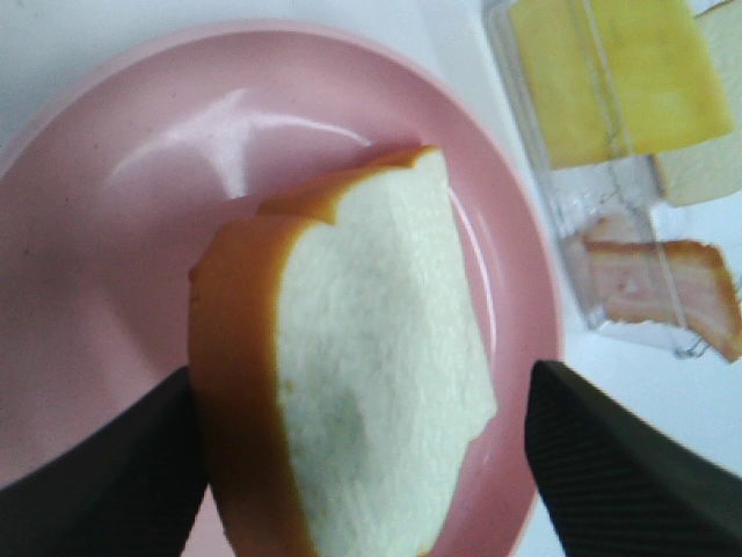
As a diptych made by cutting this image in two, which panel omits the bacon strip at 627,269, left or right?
left
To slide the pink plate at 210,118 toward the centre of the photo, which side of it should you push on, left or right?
left
